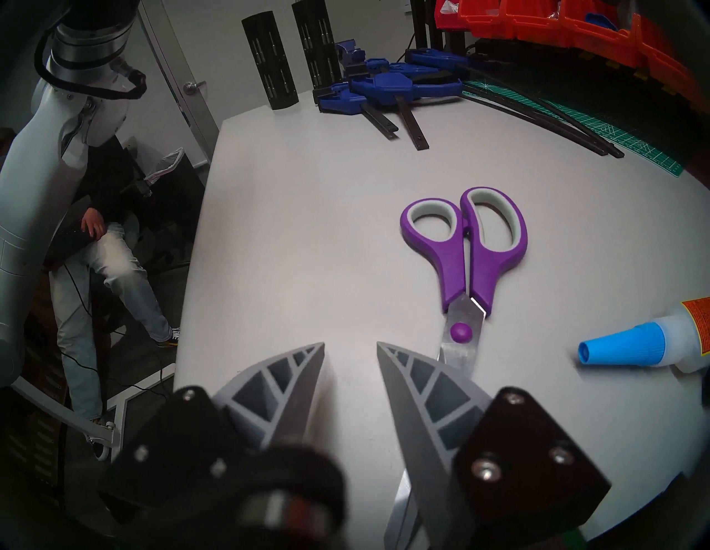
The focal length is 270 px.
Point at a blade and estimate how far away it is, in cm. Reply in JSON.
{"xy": [459, 356], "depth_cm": 11.5}
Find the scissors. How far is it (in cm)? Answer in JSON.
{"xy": [467, 314], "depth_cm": 12.5}
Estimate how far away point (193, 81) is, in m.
1.621
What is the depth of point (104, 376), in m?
1.219
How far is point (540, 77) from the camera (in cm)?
41.0
